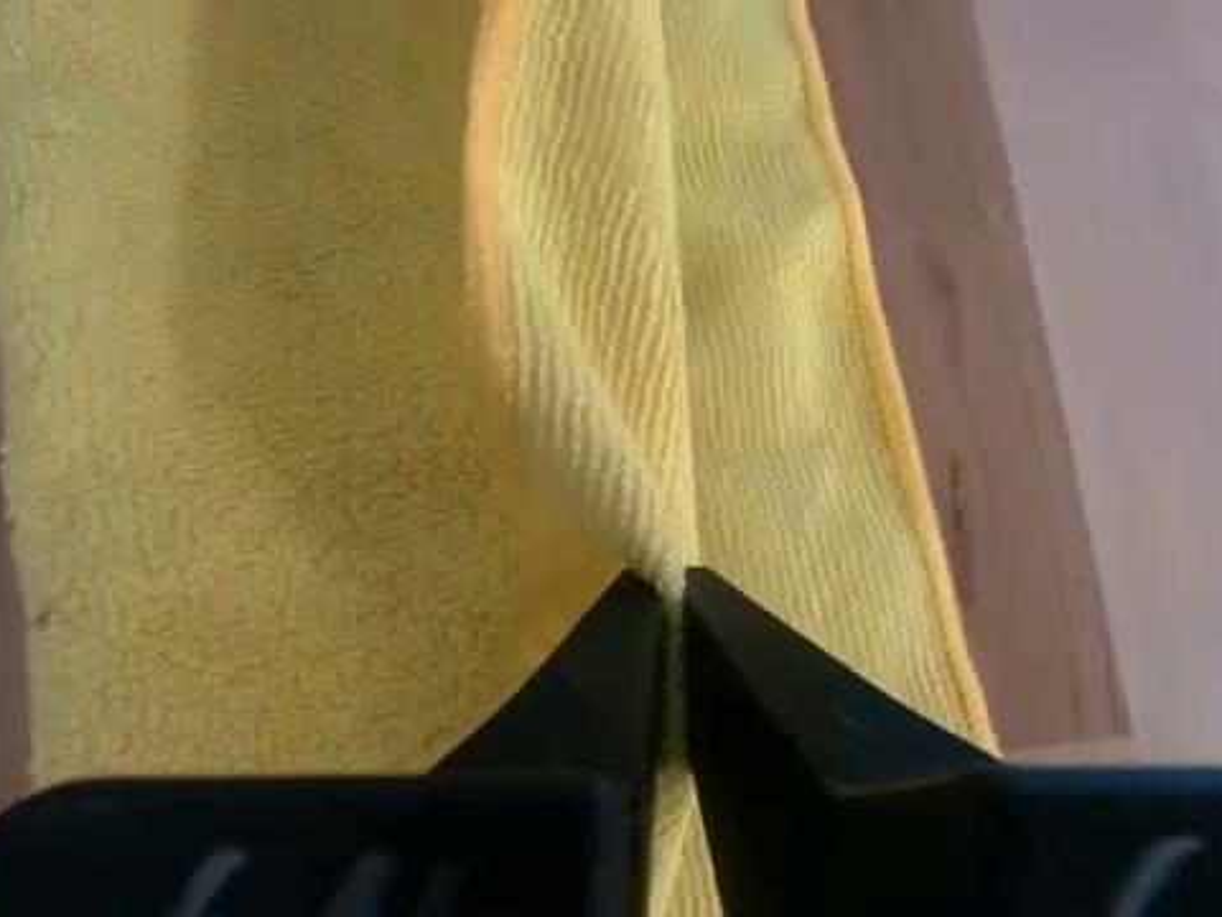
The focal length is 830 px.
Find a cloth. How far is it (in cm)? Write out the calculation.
Location: (446, 347)
Edge pixels: (5, 395), (890, 348)
Size in pixels = √((890 - 5)² + (395 - 348)²) = 886 px
Physical size ≈ 14.5 cm
Depth = focal length × physical size / size in pixels = 830 × 14.5 / 886 = 13.6 cm
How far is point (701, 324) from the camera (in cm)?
14.0
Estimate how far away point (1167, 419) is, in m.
0.15
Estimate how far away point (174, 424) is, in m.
0.13
